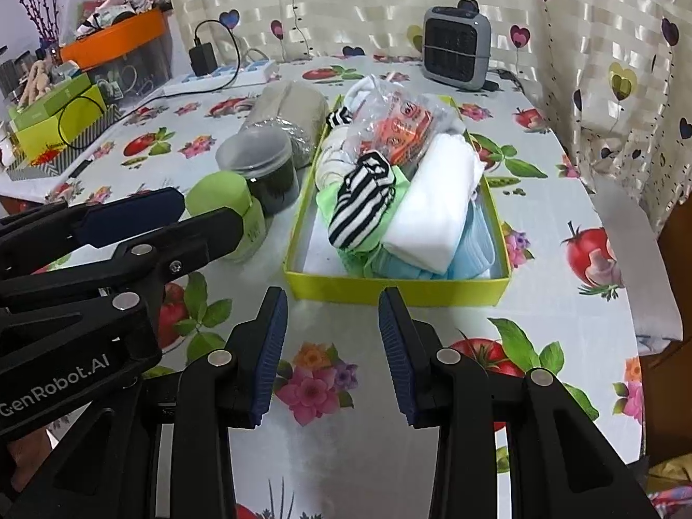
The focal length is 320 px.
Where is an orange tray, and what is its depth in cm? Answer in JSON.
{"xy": [112, 43], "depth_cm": 49.8}
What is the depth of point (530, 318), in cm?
18.6
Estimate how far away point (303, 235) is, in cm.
24.7
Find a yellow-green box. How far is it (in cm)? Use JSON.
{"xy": [307, 286], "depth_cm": 20.8}
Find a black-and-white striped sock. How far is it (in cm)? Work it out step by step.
Position in the image: (368, 190)
Opposite edges: (334, 246), (386, 159)
Size in pixels = √((386 - 334)² + (246 - 159)²) = 101 px
True size ≈ 7.1 cm
Distance from the camera = focal length × true size / size in pixels = 320 × 7.1 / 101 = 22.5 cm
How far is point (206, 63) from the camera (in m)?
0.569
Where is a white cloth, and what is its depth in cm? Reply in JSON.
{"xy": [425, 230], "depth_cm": 20.2}
